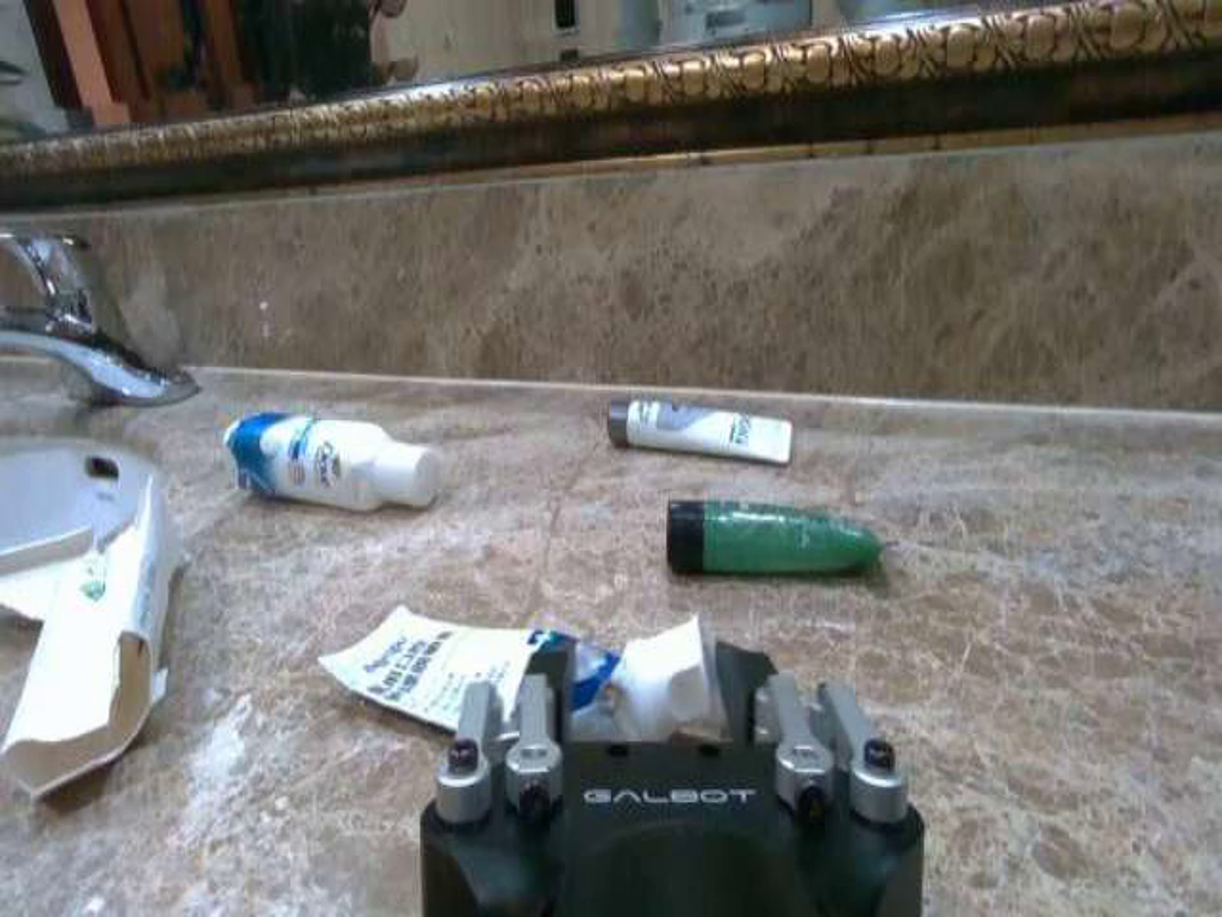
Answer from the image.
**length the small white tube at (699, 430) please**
11.5 cm

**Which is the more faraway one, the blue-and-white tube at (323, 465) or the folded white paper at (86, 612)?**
the blue-and-white tube

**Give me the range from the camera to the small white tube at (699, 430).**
38.2 cm

